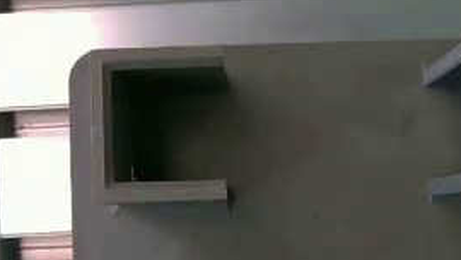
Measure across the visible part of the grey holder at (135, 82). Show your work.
Physical size ≈ 3.7 cm
Edges: (158, 49), (161, 200)
Size in the image = √((161 − 158)² + (200 − 49)²) = 151 px
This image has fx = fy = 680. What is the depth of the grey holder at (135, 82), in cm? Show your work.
Depth = focal length × physical size / size in the image = 680 × 3.7 / 151 = 16.7 cm
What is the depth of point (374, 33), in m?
0.210
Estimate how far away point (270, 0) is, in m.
0.211
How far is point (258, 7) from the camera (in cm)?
21.1
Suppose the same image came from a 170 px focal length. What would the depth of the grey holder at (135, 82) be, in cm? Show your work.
Depth = focal length × physical size / size in the image = 170 × 3.7 / 151 = 4.2 cm
